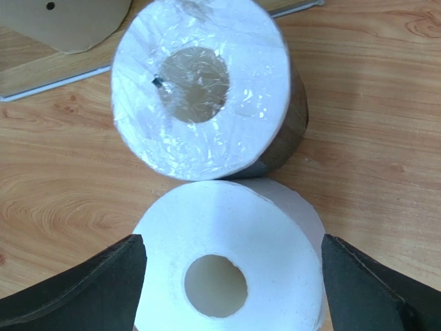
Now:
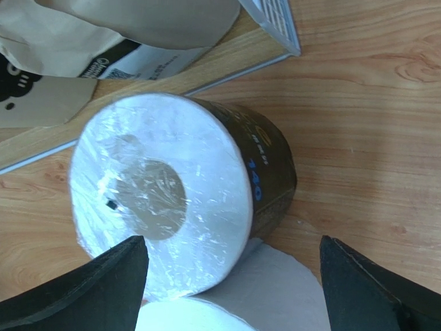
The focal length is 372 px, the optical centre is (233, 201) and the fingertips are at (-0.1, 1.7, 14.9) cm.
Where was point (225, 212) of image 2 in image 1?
[268, 92]
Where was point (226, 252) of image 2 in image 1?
[265, 128]
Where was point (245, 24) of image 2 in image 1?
out of view
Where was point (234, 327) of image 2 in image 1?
[261, 208]
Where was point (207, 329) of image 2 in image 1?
[232, 211]
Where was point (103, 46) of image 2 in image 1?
out of view
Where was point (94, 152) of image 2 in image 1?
[147, 32]
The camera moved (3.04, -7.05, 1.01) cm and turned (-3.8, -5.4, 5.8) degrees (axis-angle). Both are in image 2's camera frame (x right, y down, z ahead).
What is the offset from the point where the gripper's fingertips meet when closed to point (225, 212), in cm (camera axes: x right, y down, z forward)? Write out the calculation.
In image 1: (268, 92)
Lens distortion: small
Corrected for the turn = (268, 92) rotated by (3.8, 5.4, -5.8) degrees = (292, 58)
Parallax in y = 58 - 212 = -154 px
Pixels from centre = 58 - 201 = -143 px
Depth = (focal length * move down - pixels from centre * move ahead) / parallax = (372 * (-7.05) - (-143) * 1.01) / (-154) = (-2622.6 - (-144.43)) / (-154) = -2478.17 / (-154) = 16.1 cm
Right of the camera = (x - centre x) * depth / focal length = (225 - 233) * 16.1 / 372 = -0.3 cm
Down from the camera = (y - centre y) * depth / focal length = (212 - 201) * 16.1 / 372 = 0.5 cm
From the fingertips = (right, down, depth) - fingertips = (-0.3, 0.5, 16.1) - (-0.1, 1.7, 14.9) = (-0.2, -1.2, 1.2) cm
Would closing now pinch that exact spot? no
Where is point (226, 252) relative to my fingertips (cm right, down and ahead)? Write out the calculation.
In image 1: (265, 128)
Lens distortion: small
Corrected for the turn = (265, 128) rotated by (3.8, 5.4, -5.8) degrees = (292, 96)
Parallax in y = 96 - 252 = -156 px
Pixels from centre = 96 - 201 = -105 px
Depth = (focal length * move down - pixels from centre * move ahead) / parallax = (372 * (-7.05) - (-105) * 1.01) / (-156) = (-2622.6 - (-106.05)) / (-156) = -2516.55 / (-156) = 16.1 cm
Right of the camera = (x - centre x) * depth / focal length = (226 - 233) * 16.1 / 372 = -0.3 cm
Down from the camera = (y - centre y) * depth / focal length = (252 - 201) * 16.1 / 372 = 2.2 cm
From the fingertips = (right, down, depth) - fingertips = (-0.3, 2.2, 16.1) - (-0.1, 1.7, 14.9) = (-0.2, 0.5, 1.2) cm
Would closing now pinch that exact spot? maybe
